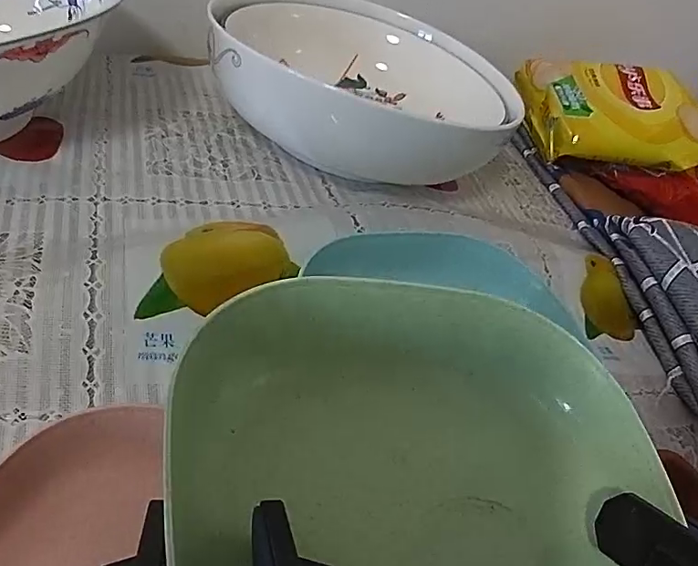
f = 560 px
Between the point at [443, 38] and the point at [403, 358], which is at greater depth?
point at [443, 38]

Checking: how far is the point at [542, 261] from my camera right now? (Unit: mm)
326

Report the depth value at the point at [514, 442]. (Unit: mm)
170

